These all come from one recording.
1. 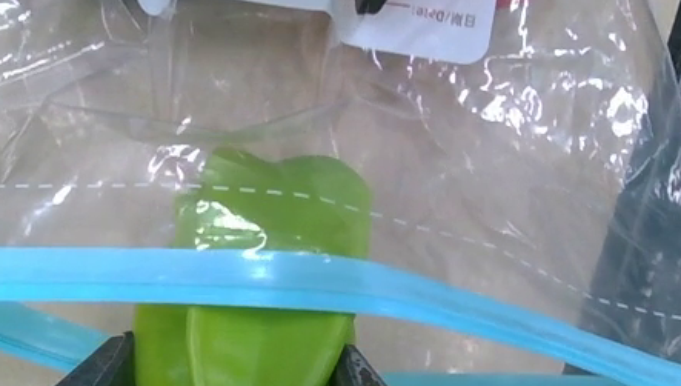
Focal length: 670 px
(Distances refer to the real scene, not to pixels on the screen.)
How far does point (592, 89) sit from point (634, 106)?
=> about 1.7 cm
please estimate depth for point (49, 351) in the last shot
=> about 18.0 cm
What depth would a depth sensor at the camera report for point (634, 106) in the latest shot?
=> about 26.6 cm
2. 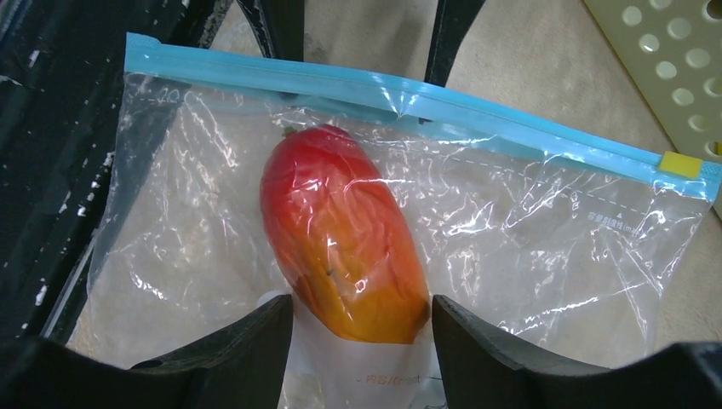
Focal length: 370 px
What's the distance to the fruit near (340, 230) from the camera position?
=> about 13.3 cm
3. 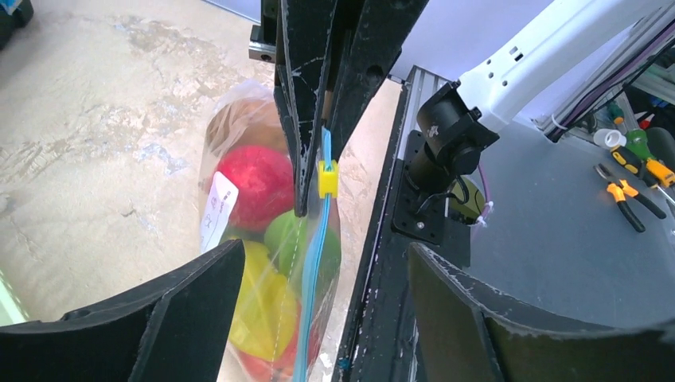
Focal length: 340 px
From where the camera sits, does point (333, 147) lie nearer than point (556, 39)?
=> yep
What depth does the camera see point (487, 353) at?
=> about 6.7 cm
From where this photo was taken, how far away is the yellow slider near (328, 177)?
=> about 15.8 cm
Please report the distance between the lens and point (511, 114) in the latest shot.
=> about 36.6 cm
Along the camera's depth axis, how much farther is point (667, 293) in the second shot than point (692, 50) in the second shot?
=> about 4.5 cm
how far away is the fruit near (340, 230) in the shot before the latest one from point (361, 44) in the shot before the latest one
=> about 10.1 cm
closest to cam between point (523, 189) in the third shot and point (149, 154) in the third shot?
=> point (149, 154) in the third shot
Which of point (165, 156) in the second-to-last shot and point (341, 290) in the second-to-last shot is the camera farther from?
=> point (165, 156) in the second-to-last shot
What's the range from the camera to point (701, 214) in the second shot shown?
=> about 19.7 cm
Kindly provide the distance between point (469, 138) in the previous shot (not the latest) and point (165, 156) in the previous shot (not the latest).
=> about 14.6 cm
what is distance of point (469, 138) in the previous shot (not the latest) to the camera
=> about 18.1 cm
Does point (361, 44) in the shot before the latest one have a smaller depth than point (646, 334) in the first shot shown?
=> yep
